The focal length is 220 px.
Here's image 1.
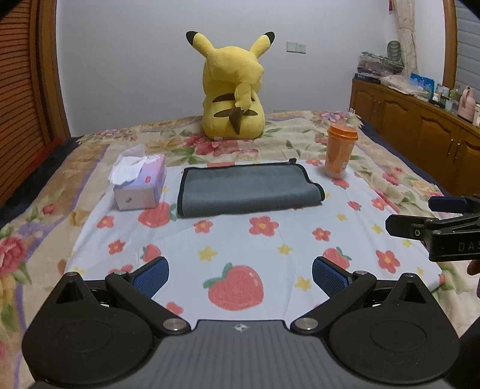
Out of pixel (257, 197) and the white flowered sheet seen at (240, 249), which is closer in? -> white flowered sheet seen at (240, 249)
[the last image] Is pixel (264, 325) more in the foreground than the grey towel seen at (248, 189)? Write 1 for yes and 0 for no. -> 1
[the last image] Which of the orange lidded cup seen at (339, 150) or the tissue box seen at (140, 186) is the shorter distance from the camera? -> tissue box
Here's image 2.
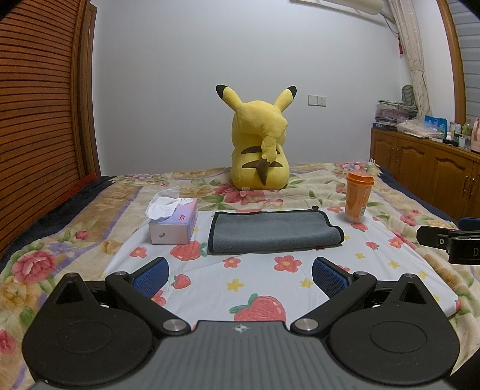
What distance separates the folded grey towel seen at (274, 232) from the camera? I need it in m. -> 0.506
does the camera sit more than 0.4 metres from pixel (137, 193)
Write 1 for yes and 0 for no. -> 1
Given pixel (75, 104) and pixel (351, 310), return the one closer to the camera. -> pixel (351, 310)
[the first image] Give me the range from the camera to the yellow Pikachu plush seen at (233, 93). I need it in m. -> 0.709
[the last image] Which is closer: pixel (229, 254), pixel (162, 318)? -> pixel (162, 318)
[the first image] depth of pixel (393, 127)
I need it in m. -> 1.314
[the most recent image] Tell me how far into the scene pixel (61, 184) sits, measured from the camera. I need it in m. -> 0.654
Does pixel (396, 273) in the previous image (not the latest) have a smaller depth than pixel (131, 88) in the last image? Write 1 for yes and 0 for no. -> 1
